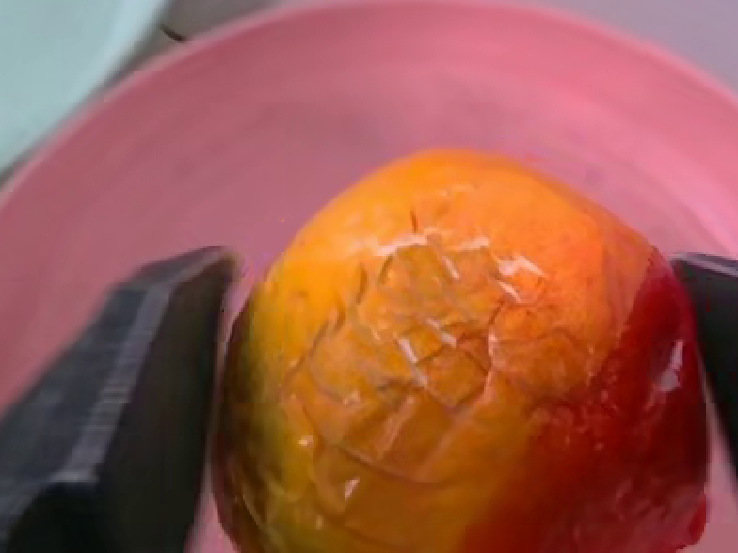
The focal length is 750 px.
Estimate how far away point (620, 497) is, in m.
0.080
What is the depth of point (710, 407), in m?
0.092
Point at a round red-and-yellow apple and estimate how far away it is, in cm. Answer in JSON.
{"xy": [462, 380], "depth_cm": 7.6}
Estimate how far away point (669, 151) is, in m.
0.172
